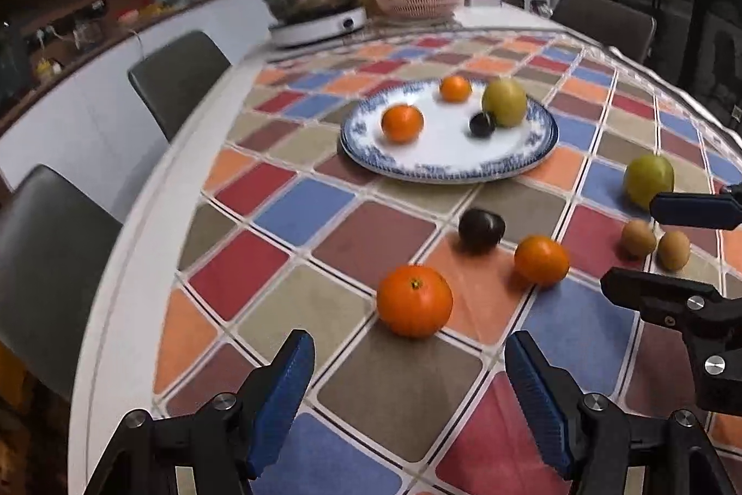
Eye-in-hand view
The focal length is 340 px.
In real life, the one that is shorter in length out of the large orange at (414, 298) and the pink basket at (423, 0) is the large orange.
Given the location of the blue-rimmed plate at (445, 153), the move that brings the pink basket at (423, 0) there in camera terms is 0 cm right, 46 cm down and 30 cm back.
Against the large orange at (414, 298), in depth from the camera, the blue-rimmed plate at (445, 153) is farther.
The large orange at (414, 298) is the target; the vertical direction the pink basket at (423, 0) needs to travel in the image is down.
